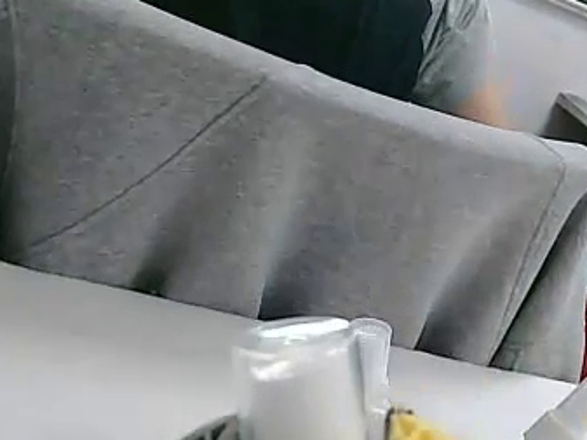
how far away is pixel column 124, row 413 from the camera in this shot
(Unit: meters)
0.427
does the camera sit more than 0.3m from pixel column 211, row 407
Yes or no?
yes
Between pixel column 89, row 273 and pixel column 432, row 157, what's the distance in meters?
0.236
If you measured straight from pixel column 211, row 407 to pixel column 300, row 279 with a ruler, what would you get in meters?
0.120
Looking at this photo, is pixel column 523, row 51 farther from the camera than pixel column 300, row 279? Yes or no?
yes
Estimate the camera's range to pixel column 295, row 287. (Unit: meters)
0.538
